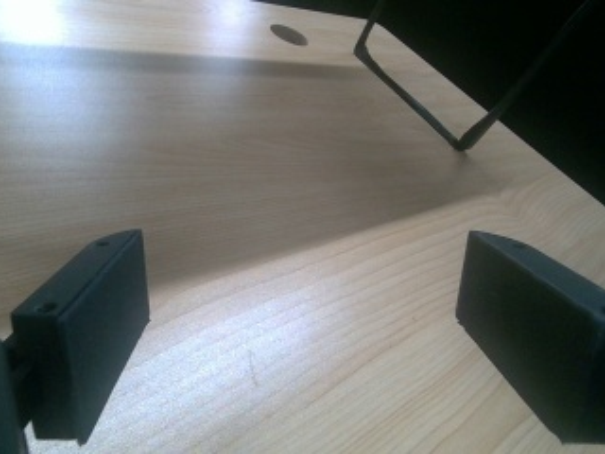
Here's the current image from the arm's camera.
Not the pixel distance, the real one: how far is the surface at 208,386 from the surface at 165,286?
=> Best guess: 0.052 m.
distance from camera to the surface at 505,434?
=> Estimated at 0.218 m.
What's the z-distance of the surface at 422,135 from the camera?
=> Close to 0.432 m.
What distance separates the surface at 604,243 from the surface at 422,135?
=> Roughly 0.206 m.
